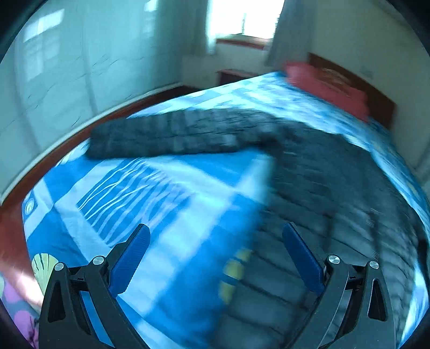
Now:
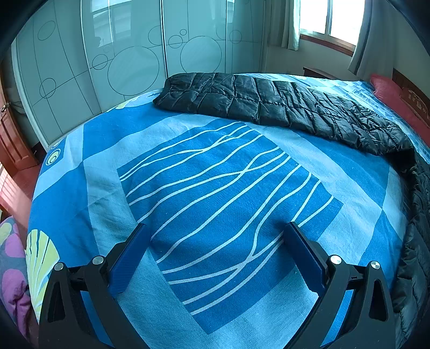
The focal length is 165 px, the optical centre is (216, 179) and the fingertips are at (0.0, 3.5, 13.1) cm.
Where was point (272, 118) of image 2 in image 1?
[156, 150]
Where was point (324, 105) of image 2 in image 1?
[198, 125]
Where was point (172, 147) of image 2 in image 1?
[101, 185]
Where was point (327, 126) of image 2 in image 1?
[196, 143]
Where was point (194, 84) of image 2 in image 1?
[109, 134]
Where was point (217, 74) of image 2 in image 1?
[123, 120]
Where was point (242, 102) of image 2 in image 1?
[139, 142]
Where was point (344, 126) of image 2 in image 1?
[210, 139]
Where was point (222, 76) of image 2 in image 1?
[127, 123]
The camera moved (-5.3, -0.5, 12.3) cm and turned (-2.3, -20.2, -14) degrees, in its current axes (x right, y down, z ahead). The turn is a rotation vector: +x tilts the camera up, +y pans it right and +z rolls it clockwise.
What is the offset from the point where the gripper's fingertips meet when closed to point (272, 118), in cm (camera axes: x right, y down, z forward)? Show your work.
Same point in image 1: (156, 150)
Lens distortion: too large to triangulate
Estimated depth ≈ 17.1 cm
Right of the camera ≈ 6.4 cm
Down from the camera ≈ -7.0 cm
From the fingertips = (right, down, depth) - fingertips = (6.4, -7.0, 17.1) - (0.0, 3.5, 13.1) = (6.4, -10.5, 4.0) cm
Between the fingers? no
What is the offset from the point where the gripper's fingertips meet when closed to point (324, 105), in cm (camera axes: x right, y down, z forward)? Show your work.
Same point in image 1: (198, 125)
Lens distortion: too large to triangulate
Estimated depth ≈ 20.2 cm
Right of the camera ≈ 17.2 cm
Down from the camera ≈ -11.8 cm
From the fingertips = (right, down, depth) - fingertips = (17.2, -11.8, 20.2) - (0.0, 3.5, 13.1) = (17.2, -15.3, 7.1) cm
Between the fingers? no
